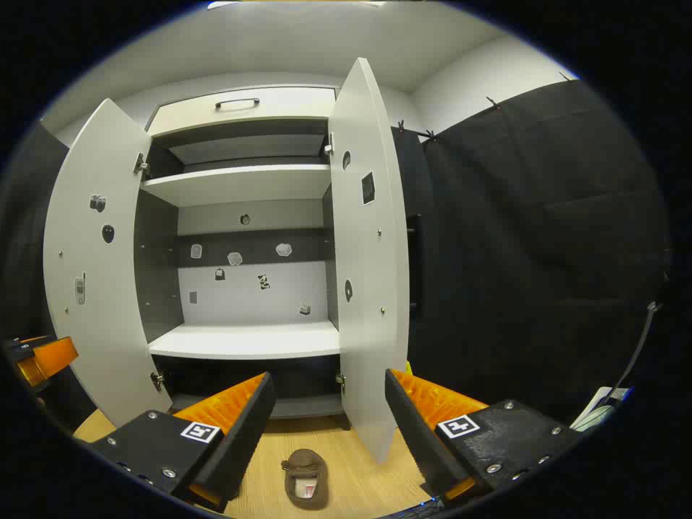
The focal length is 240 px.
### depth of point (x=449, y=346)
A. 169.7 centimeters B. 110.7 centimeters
B

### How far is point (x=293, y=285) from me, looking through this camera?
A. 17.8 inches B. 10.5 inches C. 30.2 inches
C

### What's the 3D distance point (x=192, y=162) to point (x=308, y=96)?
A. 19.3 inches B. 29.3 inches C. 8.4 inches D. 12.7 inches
A

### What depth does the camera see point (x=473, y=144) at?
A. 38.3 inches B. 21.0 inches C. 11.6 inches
A

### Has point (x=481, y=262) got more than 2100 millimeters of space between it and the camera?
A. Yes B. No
B

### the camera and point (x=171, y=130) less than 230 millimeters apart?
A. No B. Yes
A

